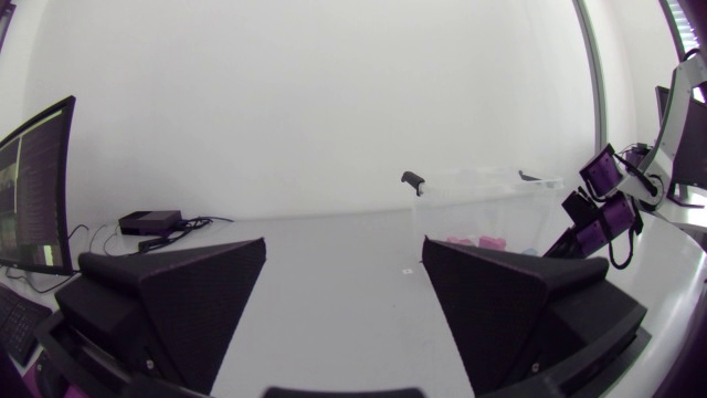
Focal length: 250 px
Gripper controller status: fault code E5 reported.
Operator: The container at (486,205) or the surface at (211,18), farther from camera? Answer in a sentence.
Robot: Looking at the container at (486,205) and the surface at (211,18), the one further back is the surface at (211,18).
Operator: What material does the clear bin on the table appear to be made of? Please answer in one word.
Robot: Plastic
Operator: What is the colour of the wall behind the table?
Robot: The wall behind the table is white.
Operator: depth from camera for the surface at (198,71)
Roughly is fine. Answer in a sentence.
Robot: The surface at (198,71) sits 69 cm from the camera.
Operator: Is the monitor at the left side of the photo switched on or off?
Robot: The monitor at the left is switched on.
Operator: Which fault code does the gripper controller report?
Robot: Fault code E5
